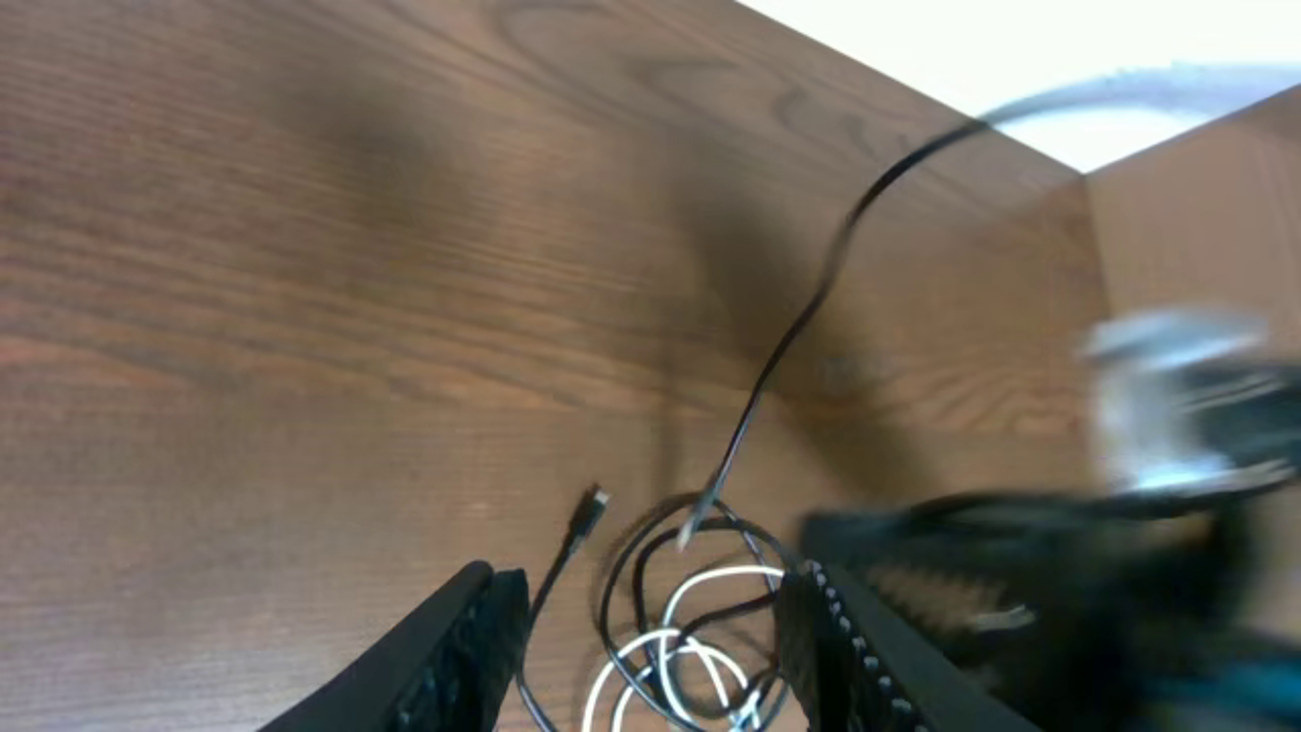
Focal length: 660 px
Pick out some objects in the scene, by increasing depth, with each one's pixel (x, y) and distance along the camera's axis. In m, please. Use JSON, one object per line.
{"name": "black cable", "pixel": [590, 509], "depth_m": 0.372}
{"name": "black cable", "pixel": [840, 242], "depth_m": 0.547}

